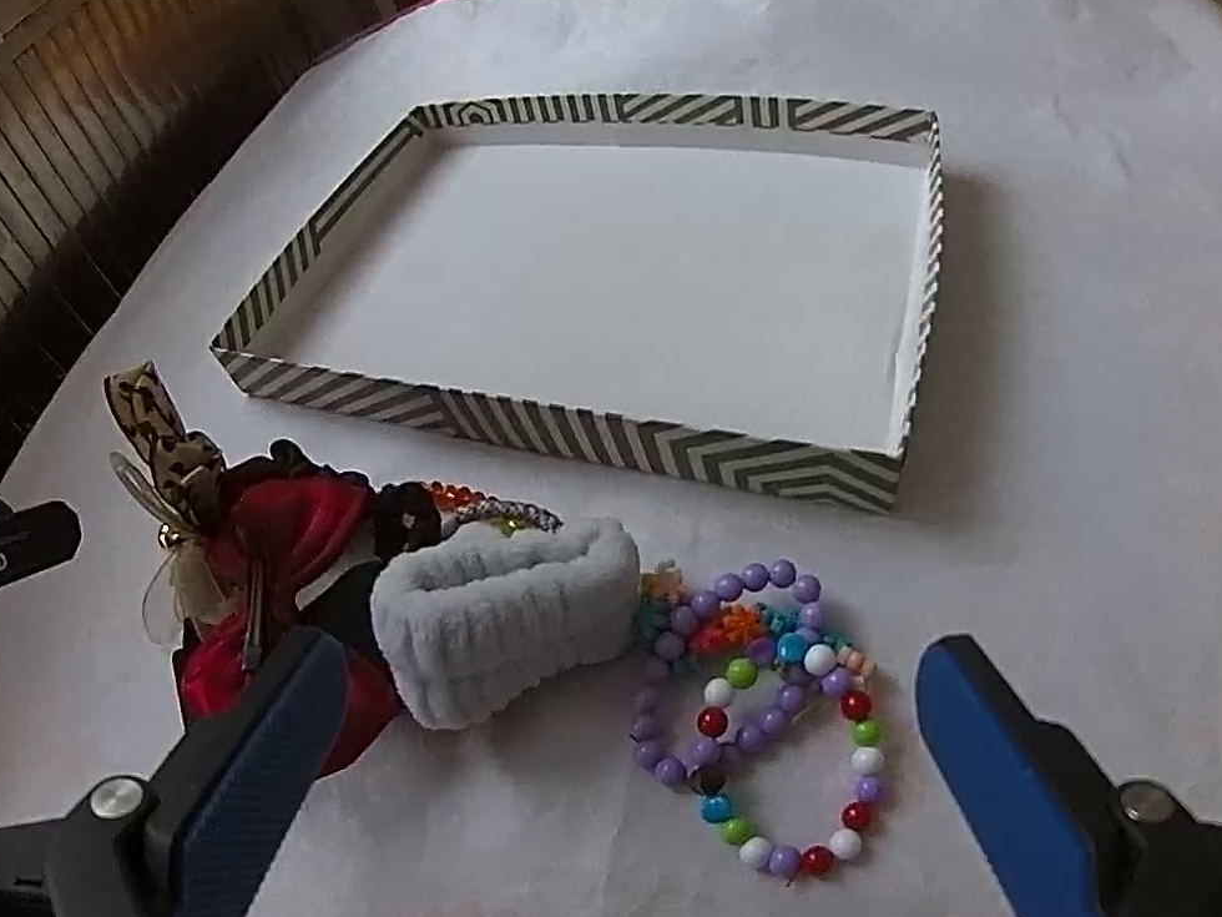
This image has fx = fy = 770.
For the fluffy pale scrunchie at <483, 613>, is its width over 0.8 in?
Yes
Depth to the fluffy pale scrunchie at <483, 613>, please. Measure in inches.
8.0 in
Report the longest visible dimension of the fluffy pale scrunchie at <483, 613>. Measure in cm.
8.1 cm
